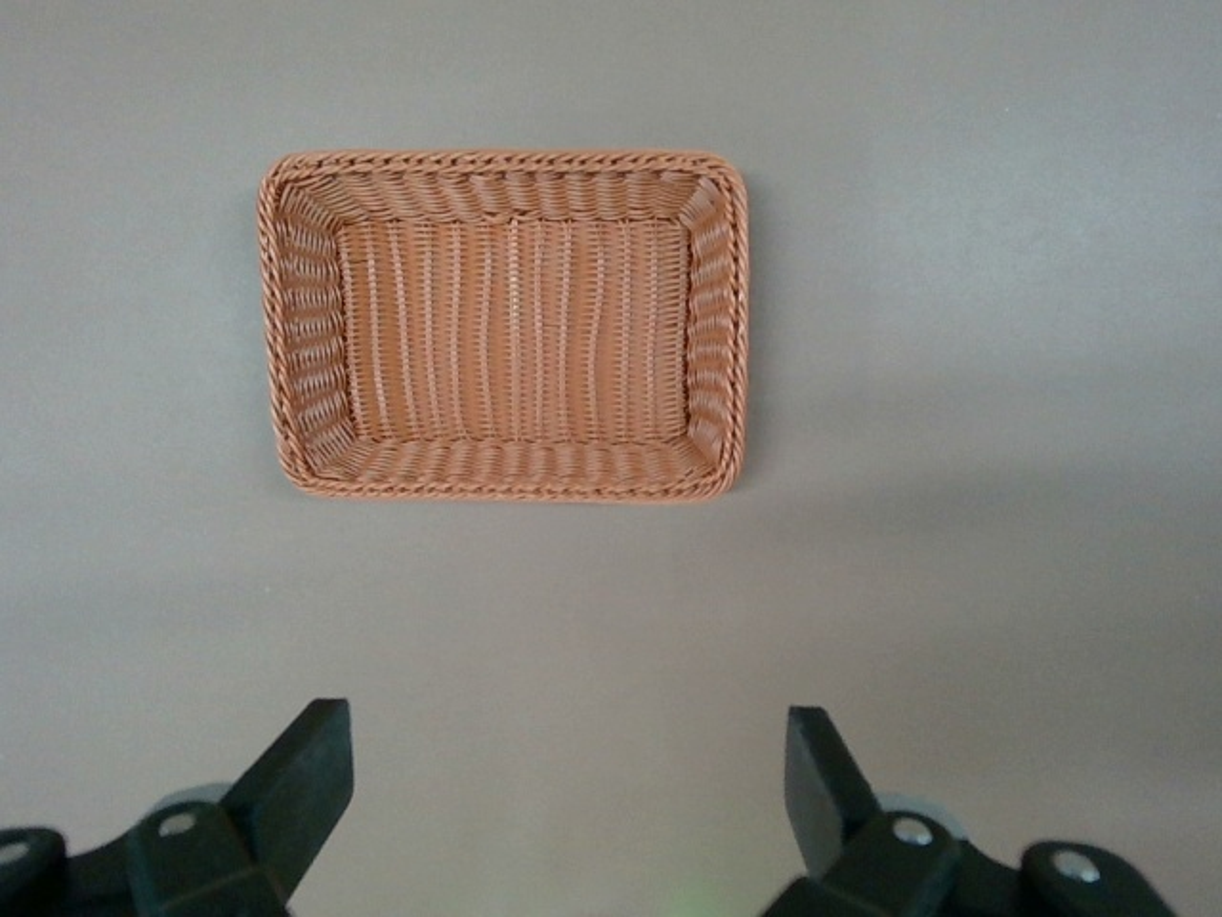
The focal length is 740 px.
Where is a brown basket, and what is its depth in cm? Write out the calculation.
Pixel: (503, 325)
Opposite edges: (268, 326), (745, 326)
Size in the image = 745 - 268 = 477 px
Physical size ≈ 34.3 cm
Depth = focal length × physical size / size in the image = 740 × 34.3 / 477 = 53.2 cm
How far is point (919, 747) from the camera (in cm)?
64.2
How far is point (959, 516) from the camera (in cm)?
60.8
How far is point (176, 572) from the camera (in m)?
0.63
